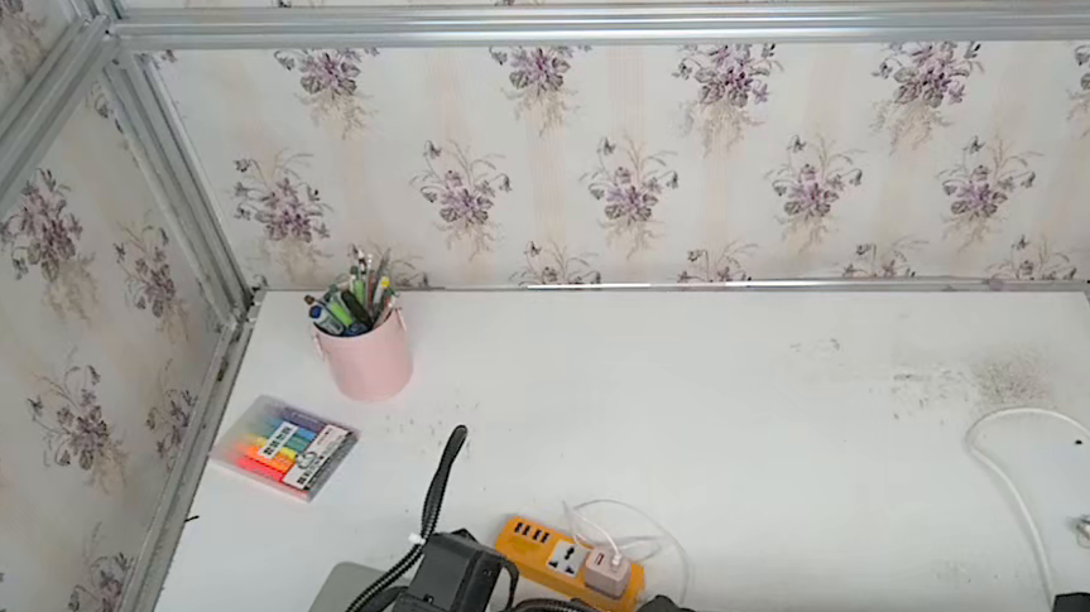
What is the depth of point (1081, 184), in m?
1.156
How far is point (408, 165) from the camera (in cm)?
112.2
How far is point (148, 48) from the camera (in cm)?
96.3
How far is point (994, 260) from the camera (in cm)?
125.2
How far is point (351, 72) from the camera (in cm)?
102.3
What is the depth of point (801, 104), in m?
1.074
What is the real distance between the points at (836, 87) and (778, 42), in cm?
9.2
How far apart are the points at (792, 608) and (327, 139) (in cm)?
74.5
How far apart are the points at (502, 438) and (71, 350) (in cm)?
44.3
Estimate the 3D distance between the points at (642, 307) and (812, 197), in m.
0.261
